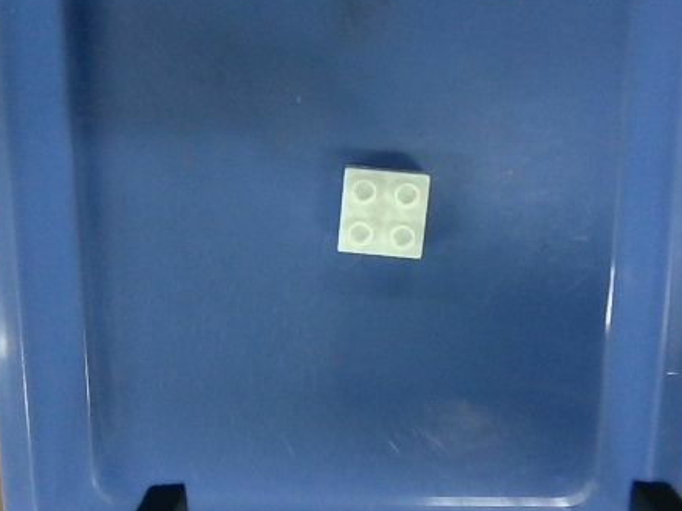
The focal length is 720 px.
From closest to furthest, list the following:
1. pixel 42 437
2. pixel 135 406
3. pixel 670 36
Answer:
pixel 670 36, pixel 42 437, pixel 135 406

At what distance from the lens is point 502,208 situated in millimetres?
298

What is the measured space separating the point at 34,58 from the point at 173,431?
0.541 ft

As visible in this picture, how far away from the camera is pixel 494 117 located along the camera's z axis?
0.289 metres

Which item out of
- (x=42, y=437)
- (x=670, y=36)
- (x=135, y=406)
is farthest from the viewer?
(x=135, y=406)

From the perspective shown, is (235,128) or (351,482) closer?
(235,128)

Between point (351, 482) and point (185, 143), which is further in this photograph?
point (351, 482)

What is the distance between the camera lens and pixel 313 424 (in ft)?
1.049

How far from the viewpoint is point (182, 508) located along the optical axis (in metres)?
0.143

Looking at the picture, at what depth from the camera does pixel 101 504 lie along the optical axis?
31.9cm

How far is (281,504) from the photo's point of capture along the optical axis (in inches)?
12.80

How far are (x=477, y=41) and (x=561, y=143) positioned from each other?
54 millimetres

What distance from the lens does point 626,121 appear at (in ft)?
0.938

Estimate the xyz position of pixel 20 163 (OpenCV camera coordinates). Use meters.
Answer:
(-0.121, -0.035, 0.274)

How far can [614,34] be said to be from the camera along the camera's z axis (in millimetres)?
279

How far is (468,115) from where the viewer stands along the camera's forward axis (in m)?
0.289

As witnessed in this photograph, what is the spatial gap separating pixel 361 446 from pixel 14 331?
0.151 meters

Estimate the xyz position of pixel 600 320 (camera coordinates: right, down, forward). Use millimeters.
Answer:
(111, 28, 307)

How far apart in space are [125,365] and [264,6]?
162 mm

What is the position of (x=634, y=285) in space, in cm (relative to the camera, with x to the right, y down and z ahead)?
(12.1, 1.2, 29.4)

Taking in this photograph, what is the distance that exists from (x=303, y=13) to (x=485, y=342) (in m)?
0.157

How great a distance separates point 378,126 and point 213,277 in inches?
3.69

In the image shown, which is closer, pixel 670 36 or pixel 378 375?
pixel 670 36
